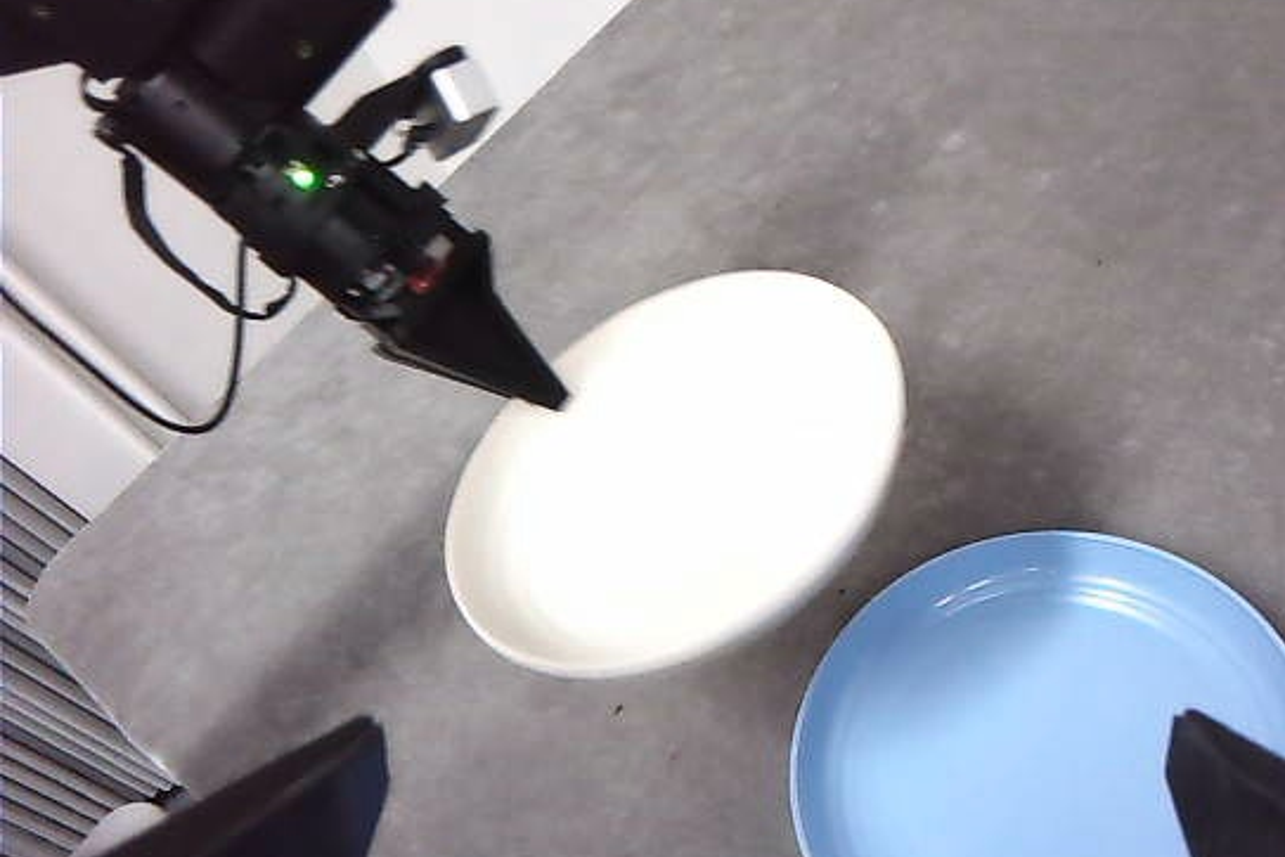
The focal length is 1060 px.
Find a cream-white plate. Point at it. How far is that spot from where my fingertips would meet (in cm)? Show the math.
Where the fingertips would meet: pixel (784, 747), depth ≈ 12.3 cm
Cream-white plate: pixel (689, 472), depth ≈ 44.1 cm
Ahead = object depth − fingertip depth = 44.1 − 12.3 = 31.8 cm
Right of the fingertips ≈ -3.7 cm
Down from the fingertips ≈ -3.8 cm
Distance = √(ahead² + right² + down²) = √(31.8² + (-3.7)² + (-3.8)²) = 32.2 cm
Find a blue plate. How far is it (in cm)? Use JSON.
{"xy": [1059, 775], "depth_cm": 41.7}
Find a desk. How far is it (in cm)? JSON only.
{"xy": [1137, 211], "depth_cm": 59.5}
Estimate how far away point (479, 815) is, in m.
0.502
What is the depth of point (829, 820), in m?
0.429
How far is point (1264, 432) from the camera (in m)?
0.484
